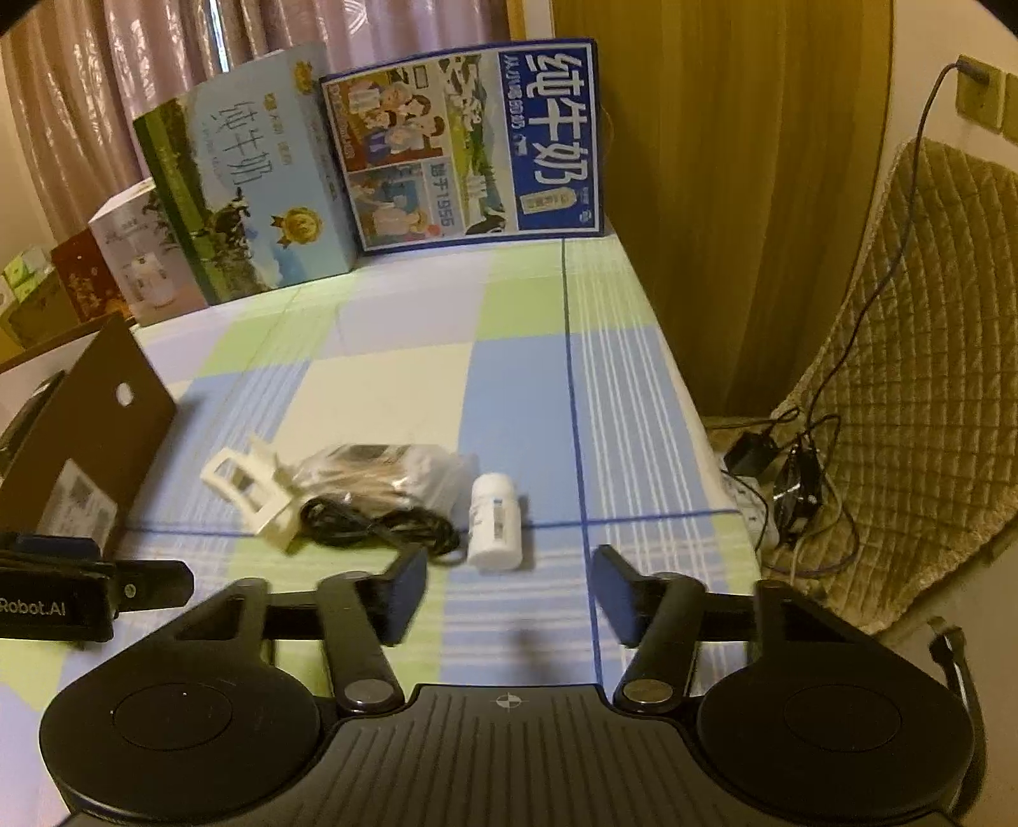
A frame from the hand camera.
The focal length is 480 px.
Operator: Does the quilted chair at pixel (904, 382) have to move left or right to be centred horizontally in the picture?
Robot: Left.
Operator: quick one: does the white pill bottle at pixel (497, 522) move right or left to get to the quilted chair at pixel (904, 382)?
Robot: Right.
Operator: Is the white pill bottle at pixel (497, 522) under 4 cm wide?
Robot: Yes.
Operator: Relative to the quilted chair at pixel (904, 382), is the white pill bottle at pixel (497, 522) up or down in the image?
Robot: Down.
